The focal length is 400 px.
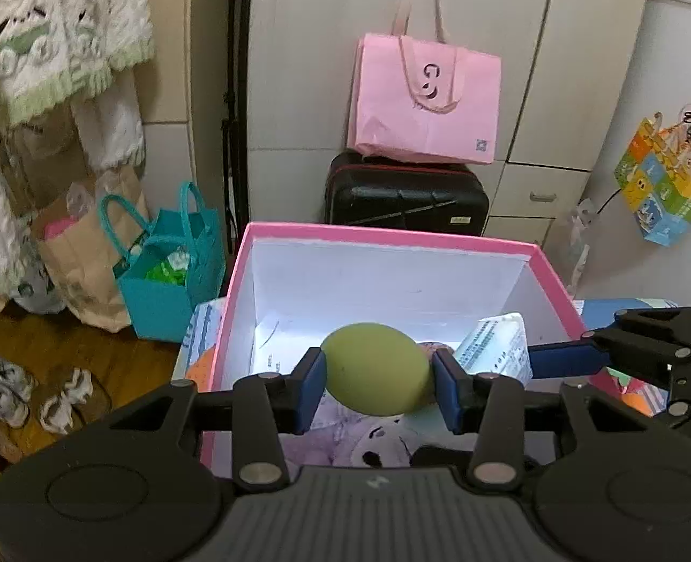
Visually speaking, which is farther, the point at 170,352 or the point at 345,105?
the point at 170,352

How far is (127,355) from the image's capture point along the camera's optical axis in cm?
103.2

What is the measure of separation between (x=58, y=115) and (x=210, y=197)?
0.543m

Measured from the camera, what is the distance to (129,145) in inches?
35.38

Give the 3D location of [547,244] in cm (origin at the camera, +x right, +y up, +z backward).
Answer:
(67.8, 11.8, -122.6)

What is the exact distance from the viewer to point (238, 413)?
0.088 meters

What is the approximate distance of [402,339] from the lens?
0.161 m

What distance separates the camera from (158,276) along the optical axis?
0.875 m

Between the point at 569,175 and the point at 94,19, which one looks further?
the point at 569,175

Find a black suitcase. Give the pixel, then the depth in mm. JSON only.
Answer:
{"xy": [405, 195], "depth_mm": 812}

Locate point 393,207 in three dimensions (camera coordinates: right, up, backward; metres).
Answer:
(0.100, 0.153, -0.821)

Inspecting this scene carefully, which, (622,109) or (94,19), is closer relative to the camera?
(94,19)

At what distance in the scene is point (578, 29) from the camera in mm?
759

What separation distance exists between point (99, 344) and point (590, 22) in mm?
1663

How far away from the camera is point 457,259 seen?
272mm

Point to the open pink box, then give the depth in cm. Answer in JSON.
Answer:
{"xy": [392, 239], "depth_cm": 26.2}

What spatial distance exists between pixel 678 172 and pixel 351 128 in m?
0.754

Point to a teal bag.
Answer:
[172, 275]

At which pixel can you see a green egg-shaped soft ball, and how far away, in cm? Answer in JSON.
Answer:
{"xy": [377, 368], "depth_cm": 15.5}

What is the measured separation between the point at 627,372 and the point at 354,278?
0.187 metres

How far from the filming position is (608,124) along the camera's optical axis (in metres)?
0.961

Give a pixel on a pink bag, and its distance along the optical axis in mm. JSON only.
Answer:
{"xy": [424, 98], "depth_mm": 771}
